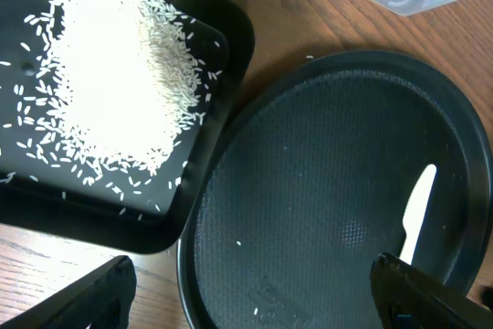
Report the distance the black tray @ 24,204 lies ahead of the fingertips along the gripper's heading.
about 104 millimetres
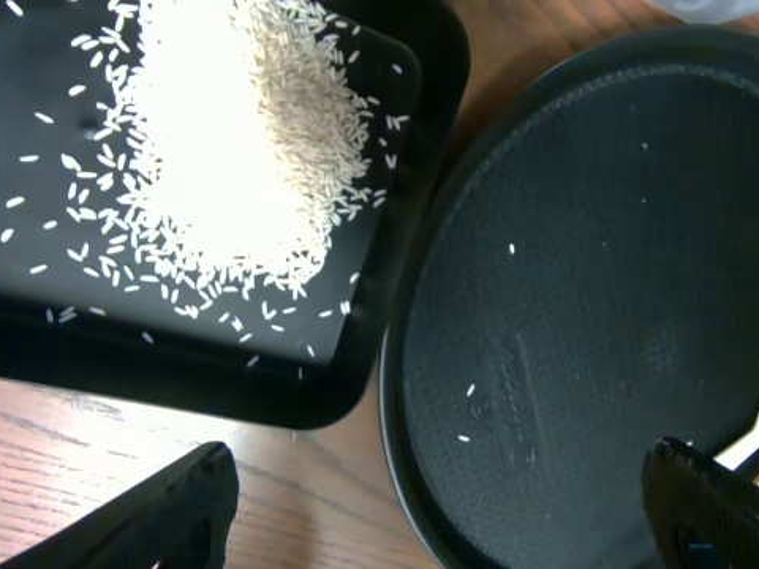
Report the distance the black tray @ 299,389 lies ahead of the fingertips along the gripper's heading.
about 129 millimetres
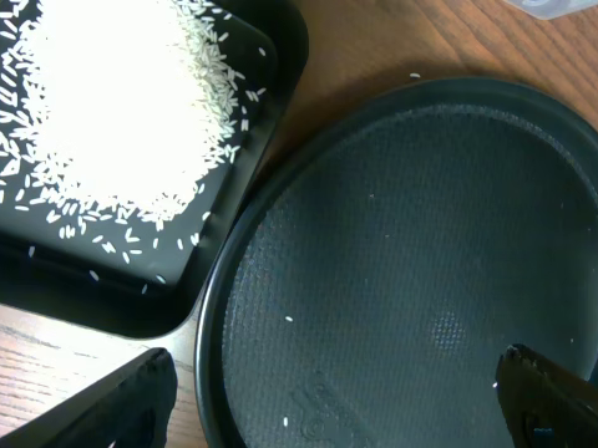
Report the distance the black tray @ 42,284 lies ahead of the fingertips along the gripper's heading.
about 103 millimetres
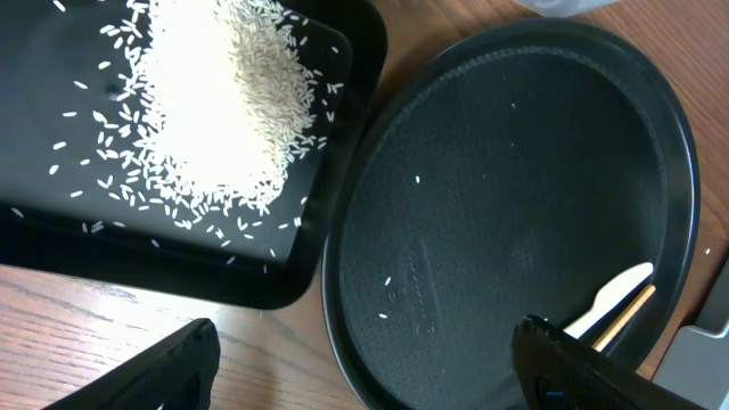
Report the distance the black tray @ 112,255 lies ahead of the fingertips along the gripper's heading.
about 111 millimetres
